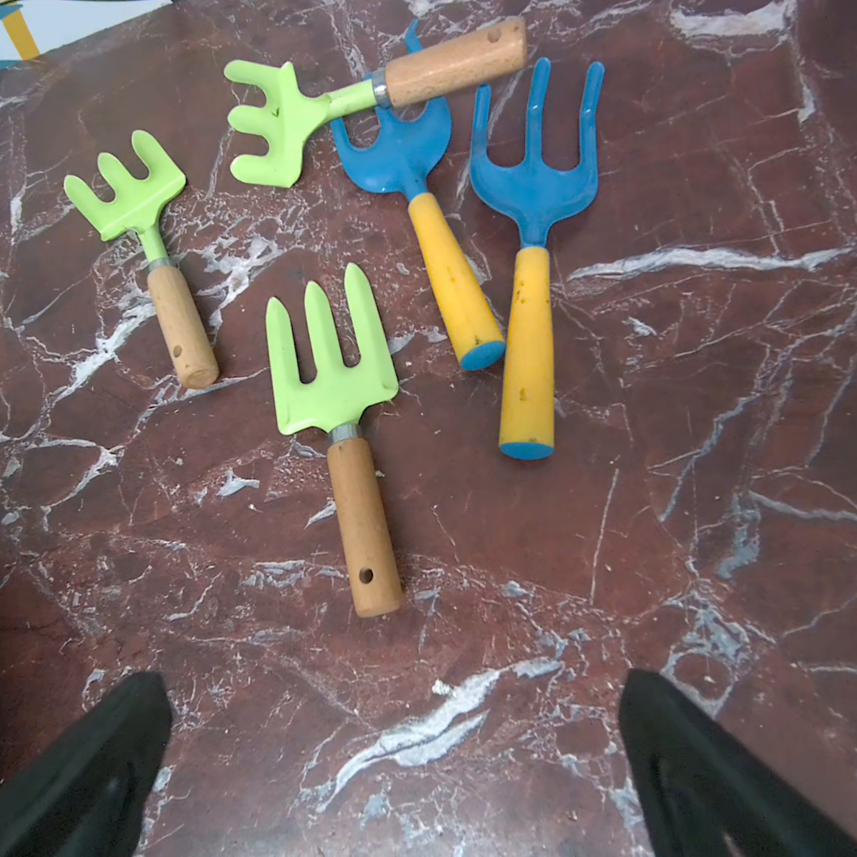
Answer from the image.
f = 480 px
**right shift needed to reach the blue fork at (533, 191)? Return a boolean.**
True

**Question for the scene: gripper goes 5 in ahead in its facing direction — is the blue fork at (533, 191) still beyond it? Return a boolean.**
True

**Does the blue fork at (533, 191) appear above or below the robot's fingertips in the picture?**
Above

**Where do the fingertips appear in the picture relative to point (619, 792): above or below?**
Above

